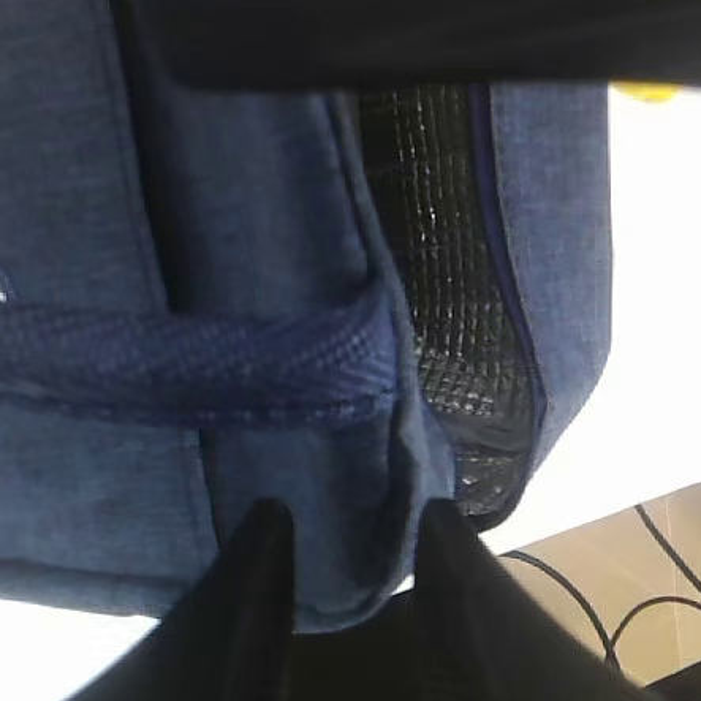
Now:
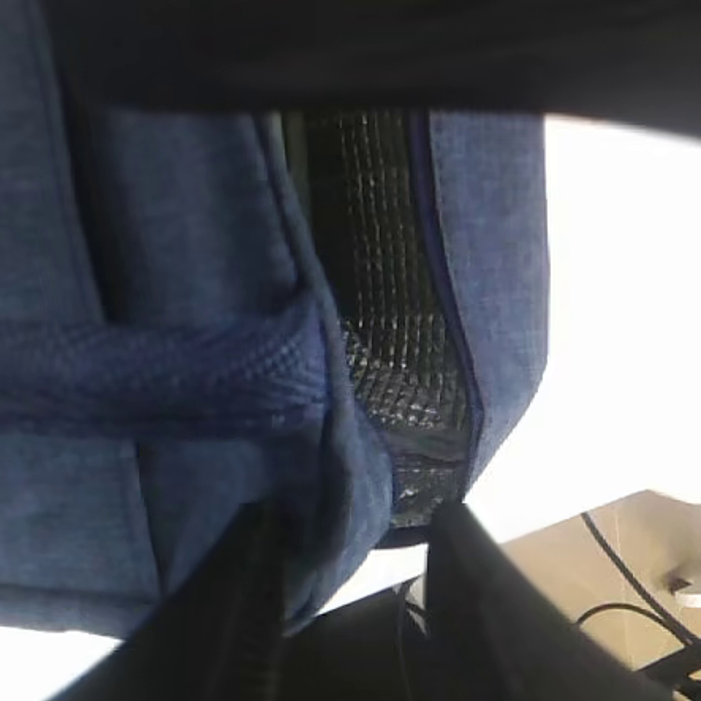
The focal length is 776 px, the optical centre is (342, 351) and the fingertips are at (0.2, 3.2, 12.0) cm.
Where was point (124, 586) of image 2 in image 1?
[187, 572]
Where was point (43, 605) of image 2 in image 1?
[109, 589]
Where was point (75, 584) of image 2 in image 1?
[139, 570]
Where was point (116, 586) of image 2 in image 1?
[179, 571]
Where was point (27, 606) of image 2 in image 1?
[94, 591]
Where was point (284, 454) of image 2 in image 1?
[352, 445]
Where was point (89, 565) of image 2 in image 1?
[153, 551]
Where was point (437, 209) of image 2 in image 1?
[498, 195]
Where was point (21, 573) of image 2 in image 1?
[86, 558]
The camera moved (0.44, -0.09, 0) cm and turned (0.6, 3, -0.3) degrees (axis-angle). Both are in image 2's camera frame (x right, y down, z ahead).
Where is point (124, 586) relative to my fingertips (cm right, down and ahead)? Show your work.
Match in image 1: (187, 572)
Lens distortion: small
Without the rotation = (187, 572) rotated by (-0.6, -3, 0.3) degrees = (143, 583)
Shift in x = 143 - 124 = 19 px
Pixels from centre = 143 - 342 = -199 px
Depth = (focal length * move right - pixels from centre * move ahead) / shift = (776 * 0.44 - (-199) * 0) / 19 = (341.44 - 0) / 19 = 341.44 / 19 = 18.0 cm
Right of the camera = (x - centre x) * depth / focal length = (124 - 342) * 18.0 / 776 = -5.1 cm
Down from the camera = (y - centre y) * depth / focal length = (586 - 351) * 18.0 / 776 = 5.5 cm
From the fingertips = (right, down, depth) - fingertips = (-5.1, 5.5, 18.0) - (0.2, 3.2, 12.0) = (-5.3, 2.3, 6.0) cm
Between the fingers? no
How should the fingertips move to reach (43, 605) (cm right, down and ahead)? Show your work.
Match in image 1: (109, 589)
Lens distortion: small
Without the rotation = (109, 589) rotated by (-0.6, -3, 0.3) degrees = (62, 601)
Shift in x = 62 - 43 = 19 px
Pixels from centre = 62 - 342 = -280 px
Depth = (focal length * move right - pixels from centre * move ahead) / shift = (776 * 0.44 - (-280) * 0) / 19 = (341.44 - 0) / 19 = 341.44 / 19 = 18.0 cm
Right of the camera = (x - centre x) * depth / focal length = (43 - 342) * 18.0 / 776 = -6.9 cm
Down from the camera = (y - centre y) * depth / focal length = (605 - 351) * 18.0 / 776 = 5.9 cm
From the fingertips = (right, down, depth) - fingertips = (-6.9, 5.9, 18.0) - (0.2, 3.2, 12.0) = (-7.1, 2.7, 6.0) cm
Between the fingers? no
